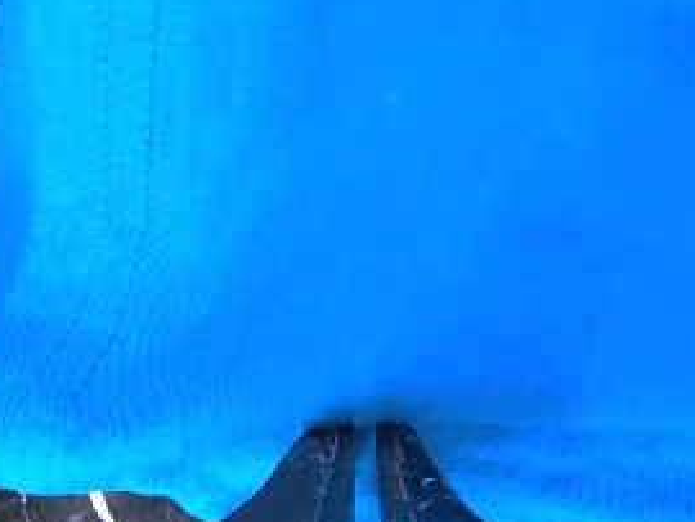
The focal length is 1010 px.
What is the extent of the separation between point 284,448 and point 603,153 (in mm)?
65

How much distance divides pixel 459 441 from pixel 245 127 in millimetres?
54

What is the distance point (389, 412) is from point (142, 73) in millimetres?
58

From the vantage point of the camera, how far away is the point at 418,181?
0.430 feet

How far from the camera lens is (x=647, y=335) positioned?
12.9 cm

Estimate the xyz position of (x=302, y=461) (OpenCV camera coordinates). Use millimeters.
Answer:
(-6, 25, 124)

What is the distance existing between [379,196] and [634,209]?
0.033 meters

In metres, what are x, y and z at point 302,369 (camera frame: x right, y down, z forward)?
(-0.006, 0.016, 0.143)

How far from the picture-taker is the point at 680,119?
0.392 feet

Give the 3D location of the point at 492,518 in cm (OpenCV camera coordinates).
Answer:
(2.2, 3.8, 14.6)

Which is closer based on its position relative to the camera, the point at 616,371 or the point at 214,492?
the point at 616,371

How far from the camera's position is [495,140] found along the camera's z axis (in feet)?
0.415

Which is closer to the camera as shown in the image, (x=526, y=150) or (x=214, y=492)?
(x=526, y=150)

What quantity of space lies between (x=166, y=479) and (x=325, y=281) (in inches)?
1.80

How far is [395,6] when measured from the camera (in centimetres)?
12.5

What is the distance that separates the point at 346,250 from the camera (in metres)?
0.136

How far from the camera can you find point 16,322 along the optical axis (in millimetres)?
153

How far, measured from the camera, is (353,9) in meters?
0.126

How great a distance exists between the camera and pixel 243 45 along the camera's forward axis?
0.131 m
